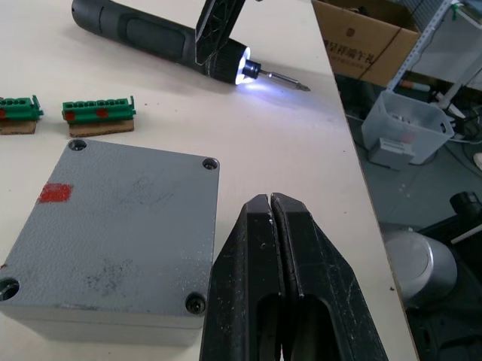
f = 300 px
| the green connector block at (113, 109) grasp width (cm) | 1.5 |
